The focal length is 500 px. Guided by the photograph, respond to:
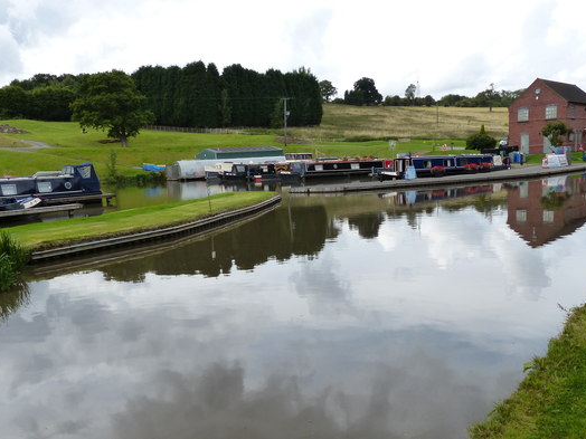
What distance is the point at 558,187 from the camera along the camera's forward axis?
125 feet

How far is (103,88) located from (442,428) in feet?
246

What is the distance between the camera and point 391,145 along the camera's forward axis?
148ft

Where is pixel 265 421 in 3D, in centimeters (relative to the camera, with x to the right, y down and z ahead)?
(-43, 319, 781)

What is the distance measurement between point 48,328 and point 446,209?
73.9 ft

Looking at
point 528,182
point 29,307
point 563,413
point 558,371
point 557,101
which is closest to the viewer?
point 563,413

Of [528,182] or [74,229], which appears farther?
[528,182]

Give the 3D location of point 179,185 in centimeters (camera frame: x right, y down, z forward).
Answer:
(-1205, -356, 5223)

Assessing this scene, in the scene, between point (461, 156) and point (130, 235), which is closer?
point (130, 235)

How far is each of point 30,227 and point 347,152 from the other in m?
53.3

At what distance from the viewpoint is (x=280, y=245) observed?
20.7m

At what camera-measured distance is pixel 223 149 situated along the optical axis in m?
64.1

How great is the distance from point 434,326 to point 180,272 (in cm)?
919

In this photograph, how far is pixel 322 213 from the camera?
28798 millimetres

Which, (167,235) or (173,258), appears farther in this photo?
(167,235)

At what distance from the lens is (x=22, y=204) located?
29.1 m

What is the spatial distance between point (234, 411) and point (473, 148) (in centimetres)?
6263

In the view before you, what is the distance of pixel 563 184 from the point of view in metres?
39.6

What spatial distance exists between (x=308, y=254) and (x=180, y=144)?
62.5 meters

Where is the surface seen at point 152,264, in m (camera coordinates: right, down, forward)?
(-5.21, 1.66, 18.24)

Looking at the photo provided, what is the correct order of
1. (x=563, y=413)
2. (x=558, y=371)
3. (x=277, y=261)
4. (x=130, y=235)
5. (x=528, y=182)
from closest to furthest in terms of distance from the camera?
1. (x=563, y=413)
2. (x=558, y=371)
3. (x=277, y=261)
4. (x=130, y=235)
5. (x=528, y=182)

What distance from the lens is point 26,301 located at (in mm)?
14444

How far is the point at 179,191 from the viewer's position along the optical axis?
150 ft
